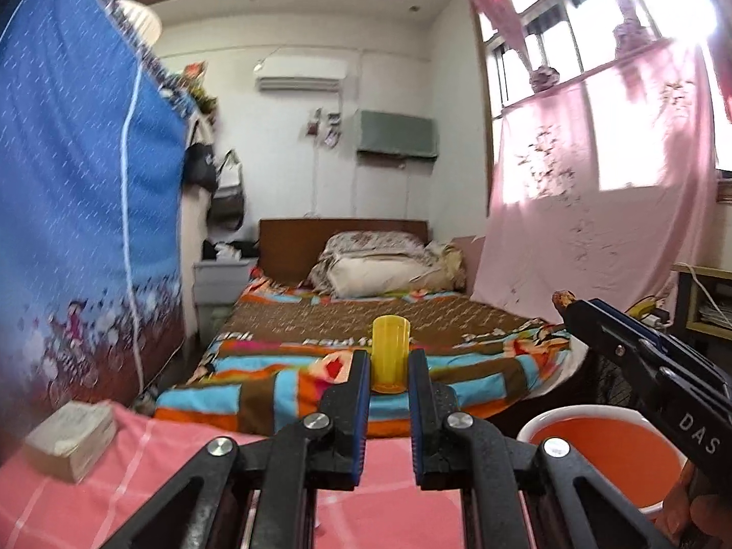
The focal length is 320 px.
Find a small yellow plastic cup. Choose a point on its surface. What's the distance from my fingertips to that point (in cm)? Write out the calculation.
Where the fingertips would meet: at (385, 365), depth ≈ 13.1 cm
Small yellow plastic cup: at (390, 353), depth ≈ 11.7 cm
Forward = object depth - fingertip depth = 11.7 - 13.1 = -1.4 cm
Right of the fingertips ≈ 0.2 cm
Down from the fingertips ≈ -0.8 cm
Straight-line distance = sqrt(forward^2 + right^2 + down^2) = sqrt((-1.4)^2 + 0.2^2 + (-0.8)^2) = 1.6 cm
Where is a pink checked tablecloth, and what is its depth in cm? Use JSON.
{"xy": [382, 535], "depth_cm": 18.6}
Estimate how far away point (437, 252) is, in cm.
231.0
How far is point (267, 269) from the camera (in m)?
2.30
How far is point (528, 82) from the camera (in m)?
1.41
